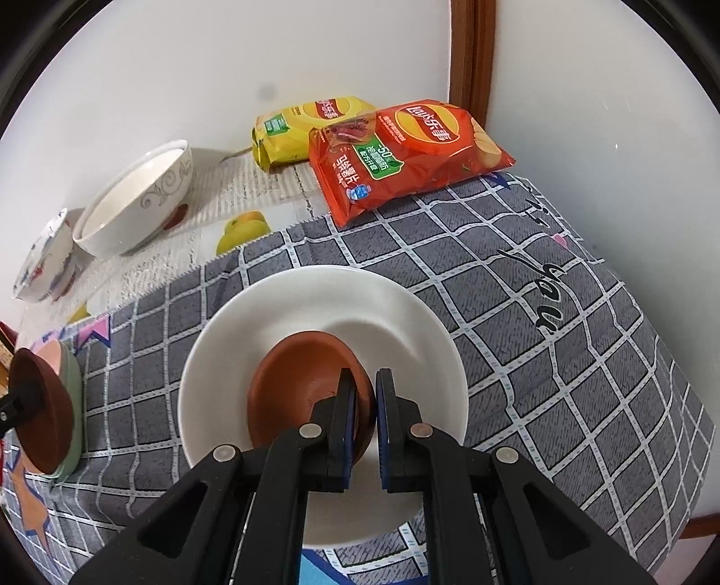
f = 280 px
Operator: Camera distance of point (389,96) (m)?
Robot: 0.368 m
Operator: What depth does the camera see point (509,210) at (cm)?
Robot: 23.6 cm
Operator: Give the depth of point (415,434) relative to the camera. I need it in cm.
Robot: 7.8 cm
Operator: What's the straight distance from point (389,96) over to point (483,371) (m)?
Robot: 0.450 m
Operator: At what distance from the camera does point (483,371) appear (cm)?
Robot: 14.6 cm
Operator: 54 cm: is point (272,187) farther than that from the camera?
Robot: no
